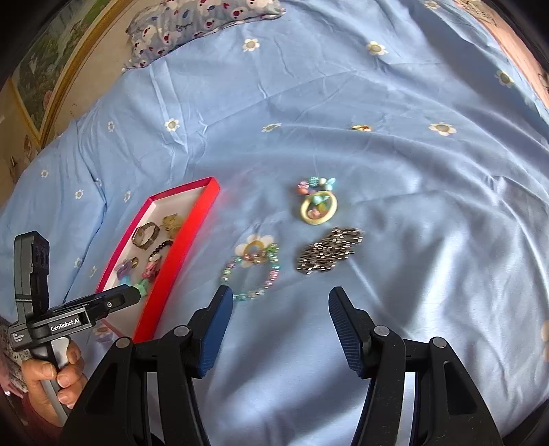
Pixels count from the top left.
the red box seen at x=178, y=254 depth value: 0.260 metres.
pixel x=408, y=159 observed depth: 0.200 metres.
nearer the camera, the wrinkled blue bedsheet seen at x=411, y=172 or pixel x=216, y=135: The wrinkled blue bedsheet seen at x=411, y=172.
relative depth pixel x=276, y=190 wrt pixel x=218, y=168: -0.117 metres.
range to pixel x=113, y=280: 0.320 metres.
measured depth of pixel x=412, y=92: 0.298 metres.
